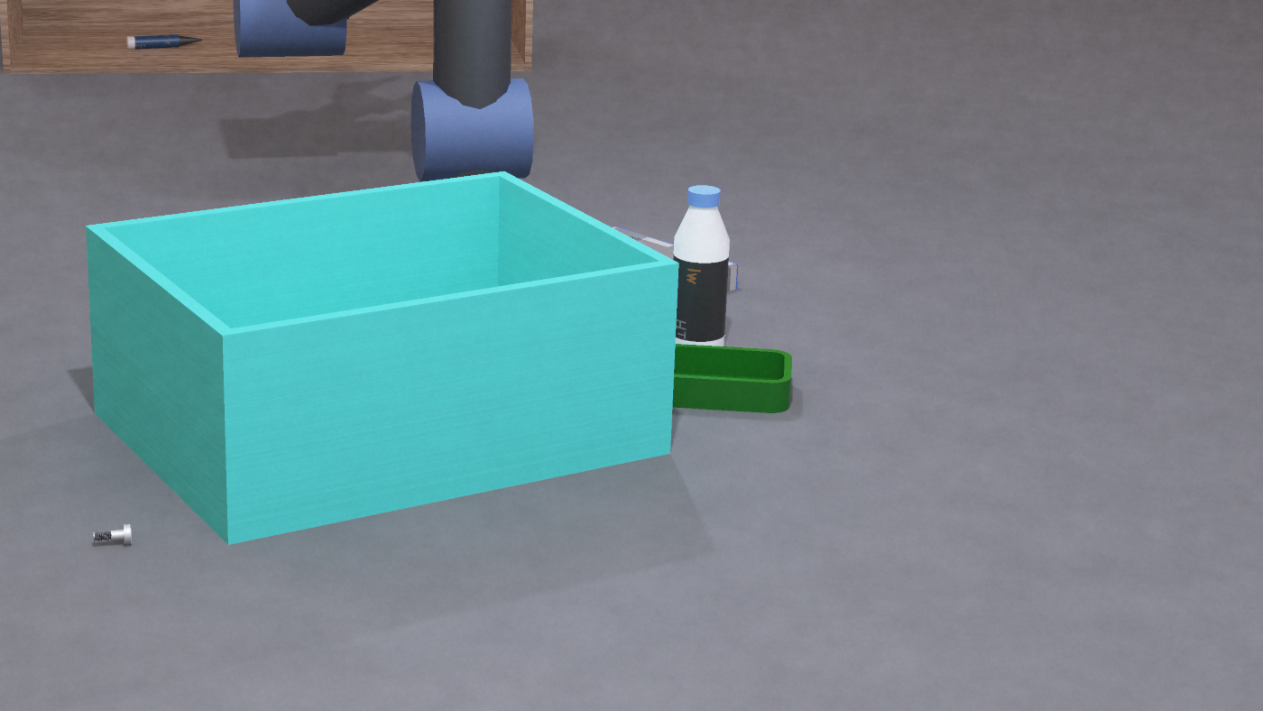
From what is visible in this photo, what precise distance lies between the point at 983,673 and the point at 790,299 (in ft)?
2.62

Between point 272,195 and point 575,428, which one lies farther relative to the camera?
point 272,195

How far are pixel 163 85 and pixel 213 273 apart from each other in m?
1.15

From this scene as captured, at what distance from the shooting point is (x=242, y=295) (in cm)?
205.1

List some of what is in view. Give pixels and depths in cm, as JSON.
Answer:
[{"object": "bolt", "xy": [115, 535], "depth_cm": 177.5}, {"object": "tray", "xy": [732, 378], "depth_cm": 207.9}]

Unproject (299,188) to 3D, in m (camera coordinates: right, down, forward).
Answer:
(-0.380, -0.192, 2.686)

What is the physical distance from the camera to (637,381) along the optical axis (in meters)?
1.94

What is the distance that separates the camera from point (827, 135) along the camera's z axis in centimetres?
298.9

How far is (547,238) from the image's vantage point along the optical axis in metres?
2.09

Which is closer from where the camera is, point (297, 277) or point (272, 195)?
point (297, 277)

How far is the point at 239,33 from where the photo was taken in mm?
2556

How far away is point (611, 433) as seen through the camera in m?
1.95

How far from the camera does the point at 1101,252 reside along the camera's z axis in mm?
2565

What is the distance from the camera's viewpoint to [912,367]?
220.4cm

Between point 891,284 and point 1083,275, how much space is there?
216 millimetres

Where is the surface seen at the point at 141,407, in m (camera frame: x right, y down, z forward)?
(-0.401, 0.042, 1.915)

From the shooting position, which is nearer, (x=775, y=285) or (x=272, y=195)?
(x=775, y=285)

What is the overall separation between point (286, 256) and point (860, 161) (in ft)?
3.34
